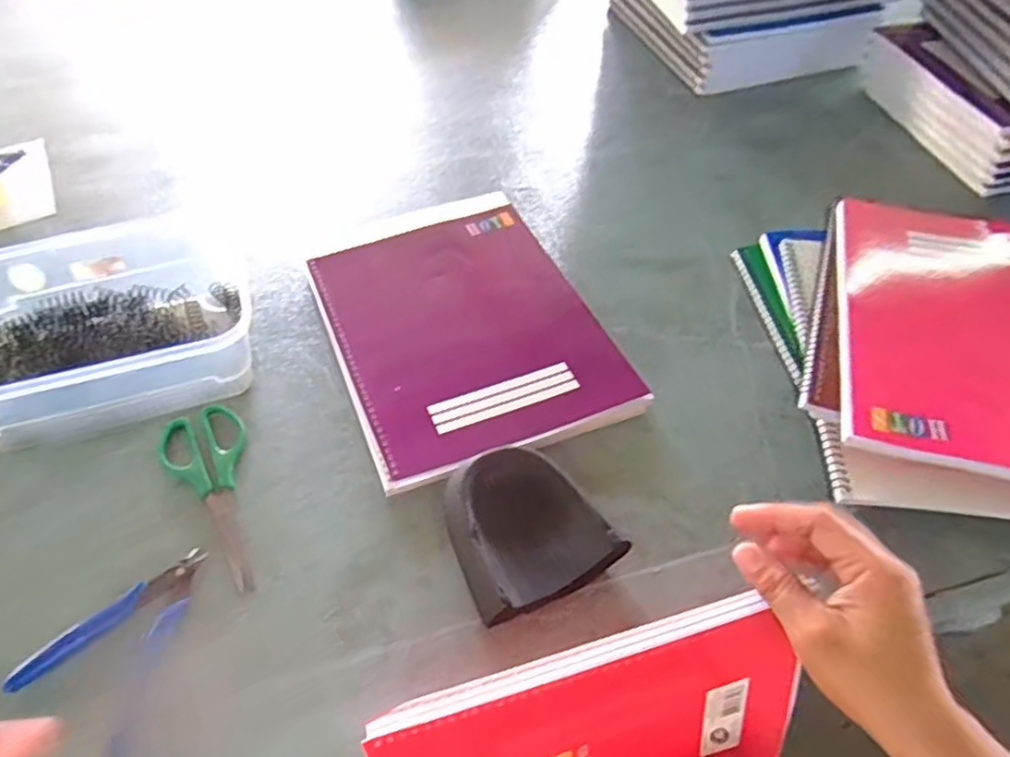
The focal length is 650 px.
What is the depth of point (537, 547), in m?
0.391
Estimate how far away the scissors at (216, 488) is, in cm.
44.2
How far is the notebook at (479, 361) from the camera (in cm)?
52.0
